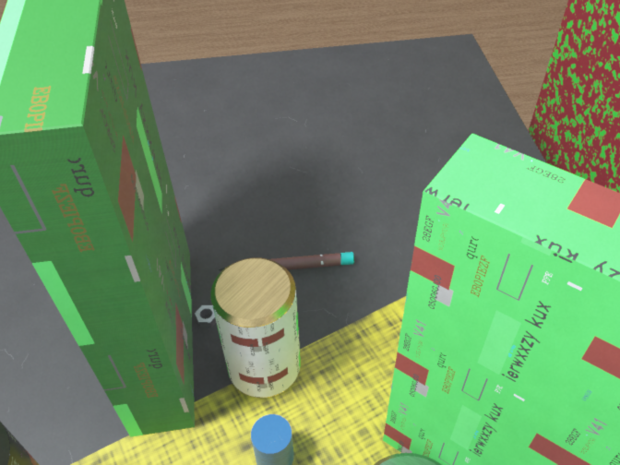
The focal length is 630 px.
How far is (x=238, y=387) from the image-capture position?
0.551m

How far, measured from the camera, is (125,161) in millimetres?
379

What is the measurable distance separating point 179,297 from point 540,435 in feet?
1.014

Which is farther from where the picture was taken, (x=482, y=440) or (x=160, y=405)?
(x=160, y=405)

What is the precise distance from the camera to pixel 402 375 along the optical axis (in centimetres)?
43.3

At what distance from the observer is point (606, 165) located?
88.3 cm

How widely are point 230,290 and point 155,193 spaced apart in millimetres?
94

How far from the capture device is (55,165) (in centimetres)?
30.6

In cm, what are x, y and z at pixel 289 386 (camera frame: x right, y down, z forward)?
(-1.8, 13.6, 55.5)

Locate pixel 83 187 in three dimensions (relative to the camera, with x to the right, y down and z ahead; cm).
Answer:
(-11.5, -2.3, 31.9)

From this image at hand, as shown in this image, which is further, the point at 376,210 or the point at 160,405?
the point at 376,210

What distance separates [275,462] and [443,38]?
686 mm

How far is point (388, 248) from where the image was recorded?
0.666m

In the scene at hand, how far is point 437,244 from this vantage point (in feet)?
1.060

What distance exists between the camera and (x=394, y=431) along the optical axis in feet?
1.640

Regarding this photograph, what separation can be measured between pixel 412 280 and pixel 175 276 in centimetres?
25.0
